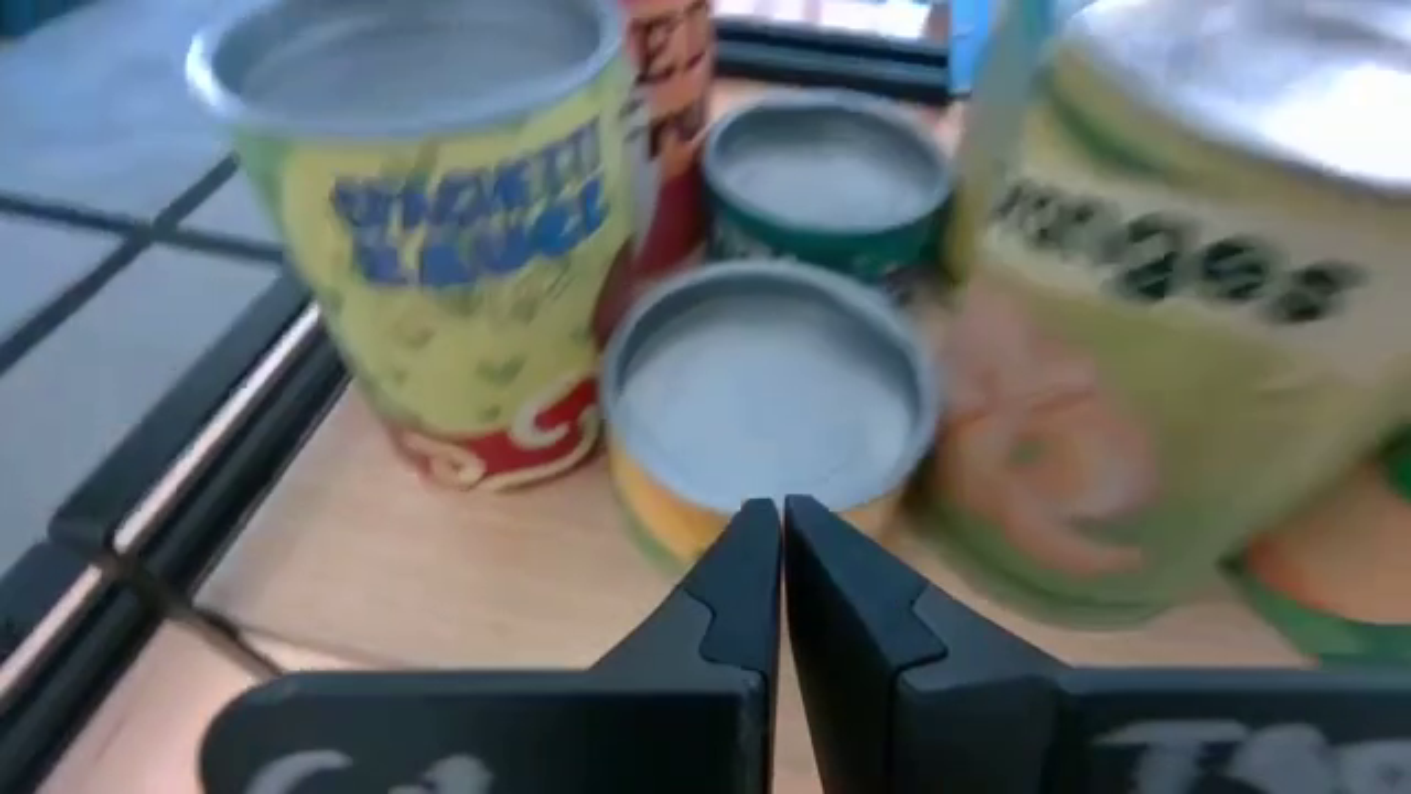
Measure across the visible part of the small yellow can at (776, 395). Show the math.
Physical size ≈ 6.2 cm
Edge pixels: (609, 433), (932, 361)
Size in the image = √((932 − 609)² + (433 − 361)²) = 331 px
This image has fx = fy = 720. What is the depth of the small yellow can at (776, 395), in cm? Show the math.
Depth = focal length × physical size ÷ size in the image = 720 × 6.2 ÷ 331 = 13.5 cm
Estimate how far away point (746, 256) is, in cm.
17.9
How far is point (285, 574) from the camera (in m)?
0.143
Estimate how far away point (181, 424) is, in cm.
14.2
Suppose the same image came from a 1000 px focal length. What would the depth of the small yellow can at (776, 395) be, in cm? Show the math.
Depth = focal length × physical size ÷ size in the image = 1000 × 6.2 ÷ 331 = 18.7 cm
